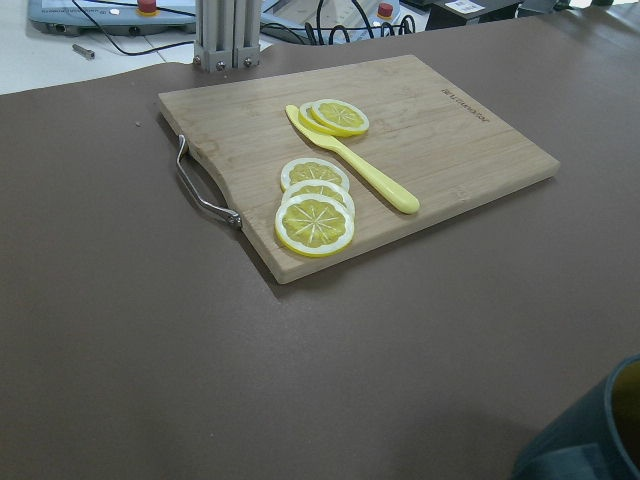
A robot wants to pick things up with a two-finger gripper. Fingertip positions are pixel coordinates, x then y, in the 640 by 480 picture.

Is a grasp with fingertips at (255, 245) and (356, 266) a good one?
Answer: No

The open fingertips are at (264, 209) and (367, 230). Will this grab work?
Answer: Yes

